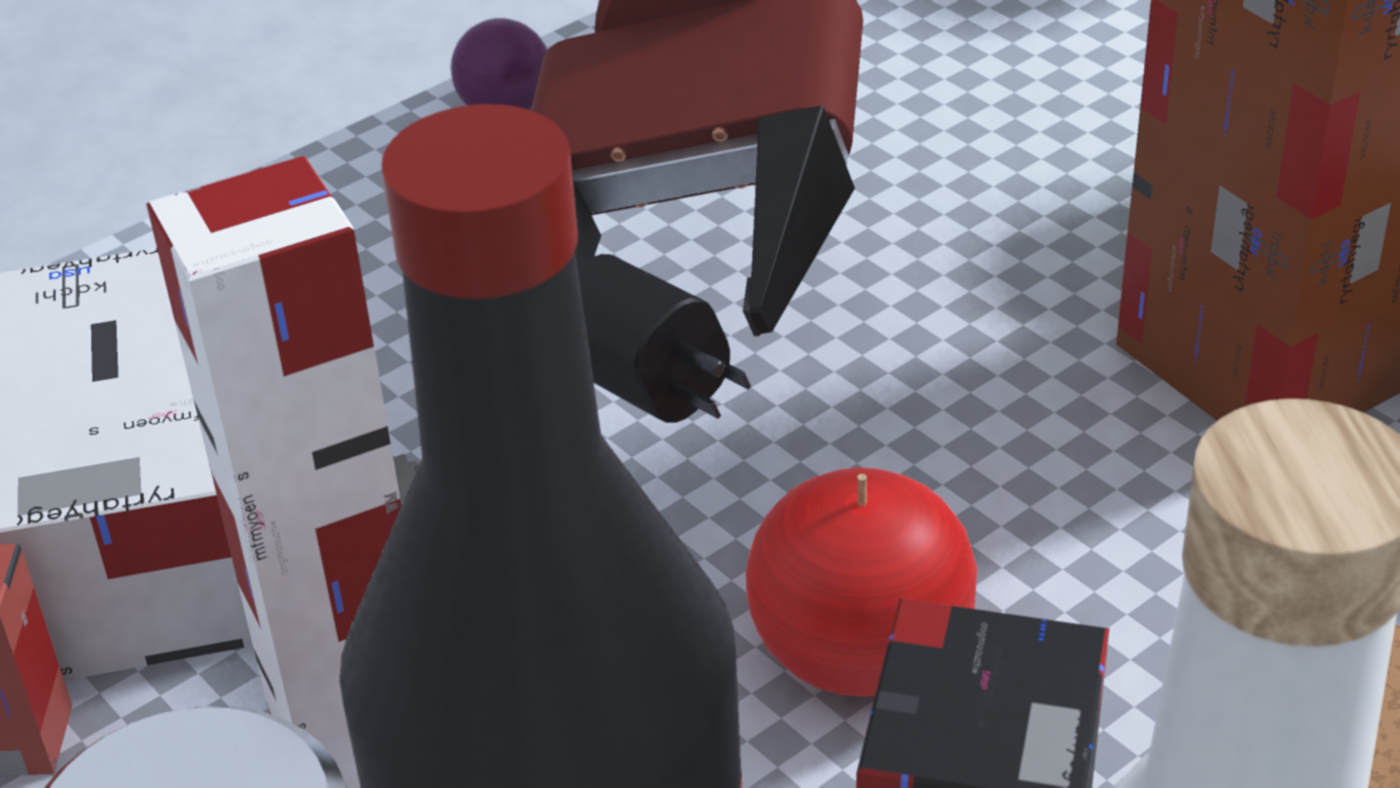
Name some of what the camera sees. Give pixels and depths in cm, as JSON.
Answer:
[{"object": "ball", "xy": [498, 63], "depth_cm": 88.7}]

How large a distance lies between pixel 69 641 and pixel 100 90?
5.467ft

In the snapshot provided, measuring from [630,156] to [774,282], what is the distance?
0.08 metres

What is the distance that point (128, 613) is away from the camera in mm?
678

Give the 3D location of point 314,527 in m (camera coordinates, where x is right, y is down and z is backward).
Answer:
(-0.099, 0.034, -0.586)

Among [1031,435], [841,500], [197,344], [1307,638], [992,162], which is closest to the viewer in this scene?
[1307,638]

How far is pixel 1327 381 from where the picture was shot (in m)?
0.73

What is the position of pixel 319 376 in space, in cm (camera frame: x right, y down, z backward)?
(-9.3, -0.4, -55.8)

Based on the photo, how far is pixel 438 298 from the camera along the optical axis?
1.200 feet

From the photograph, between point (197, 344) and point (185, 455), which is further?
point (185, 455)

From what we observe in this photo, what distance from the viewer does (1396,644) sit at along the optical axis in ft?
2.21

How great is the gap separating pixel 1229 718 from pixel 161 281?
49.5cm

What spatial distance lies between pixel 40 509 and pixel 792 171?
0.24 meters

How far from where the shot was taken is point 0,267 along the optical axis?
2.04 metres

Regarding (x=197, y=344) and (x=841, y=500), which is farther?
(x=841, y=500)

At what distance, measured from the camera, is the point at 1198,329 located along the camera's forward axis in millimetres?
748

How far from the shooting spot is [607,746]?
40.8 cm

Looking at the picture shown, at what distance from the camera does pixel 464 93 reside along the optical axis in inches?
35.32
